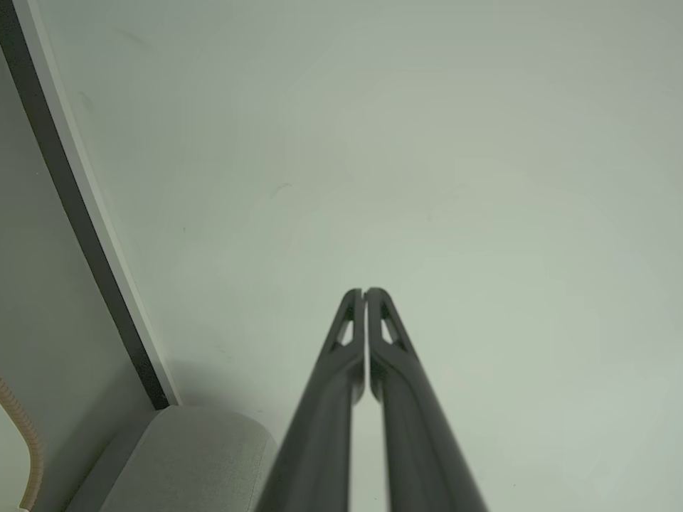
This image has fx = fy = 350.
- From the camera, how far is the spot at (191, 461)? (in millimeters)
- That's 587 mm.
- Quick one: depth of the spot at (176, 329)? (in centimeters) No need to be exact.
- 73 cm, roughly.
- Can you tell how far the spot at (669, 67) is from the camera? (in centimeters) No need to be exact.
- It's 45 cm away.
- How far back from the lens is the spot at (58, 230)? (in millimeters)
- About 595 mm from the camera.
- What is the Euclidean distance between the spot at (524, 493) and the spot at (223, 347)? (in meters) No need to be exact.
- ~0.97 m
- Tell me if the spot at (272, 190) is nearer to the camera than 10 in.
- nope
